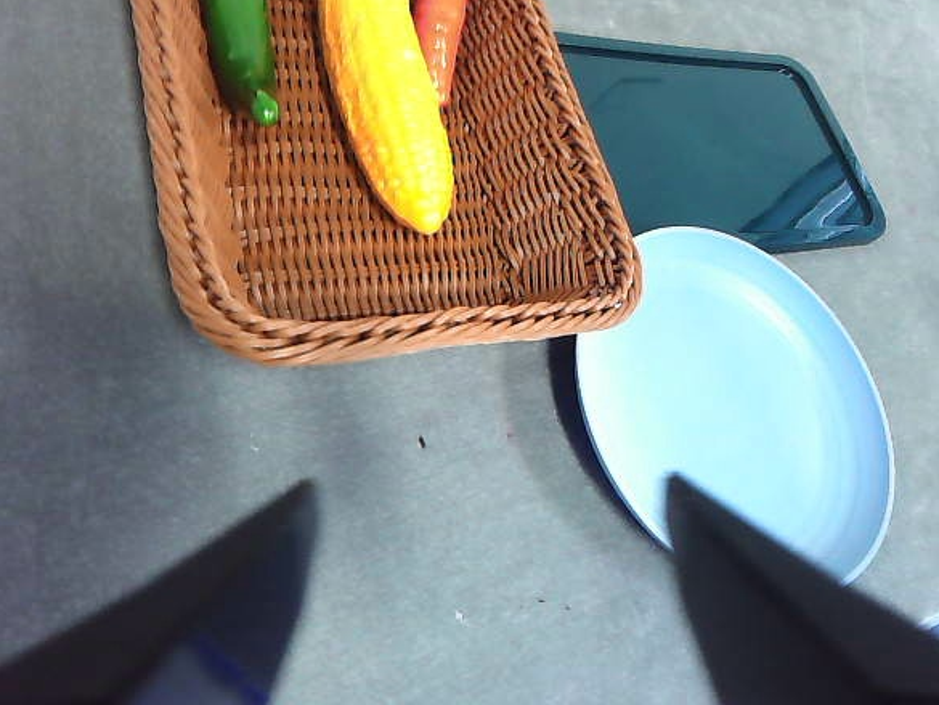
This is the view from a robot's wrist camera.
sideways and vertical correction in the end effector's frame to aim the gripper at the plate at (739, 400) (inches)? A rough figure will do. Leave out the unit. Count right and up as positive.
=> 5, -4
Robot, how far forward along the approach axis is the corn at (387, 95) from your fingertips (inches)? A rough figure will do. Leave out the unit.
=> 9
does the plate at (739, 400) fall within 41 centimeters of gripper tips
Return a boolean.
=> true
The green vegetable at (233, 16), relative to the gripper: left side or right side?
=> left
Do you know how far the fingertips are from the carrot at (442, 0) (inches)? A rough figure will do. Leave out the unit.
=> 13
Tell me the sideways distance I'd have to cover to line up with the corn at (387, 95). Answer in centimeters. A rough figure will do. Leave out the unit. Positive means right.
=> -5
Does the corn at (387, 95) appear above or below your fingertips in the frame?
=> above
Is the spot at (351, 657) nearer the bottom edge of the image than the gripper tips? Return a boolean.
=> true
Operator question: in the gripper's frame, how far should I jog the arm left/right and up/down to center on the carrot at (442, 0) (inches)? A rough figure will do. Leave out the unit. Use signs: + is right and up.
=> -1, 4
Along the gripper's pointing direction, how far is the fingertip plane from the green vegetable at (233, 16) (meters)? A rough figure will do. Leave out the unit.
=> 0.25
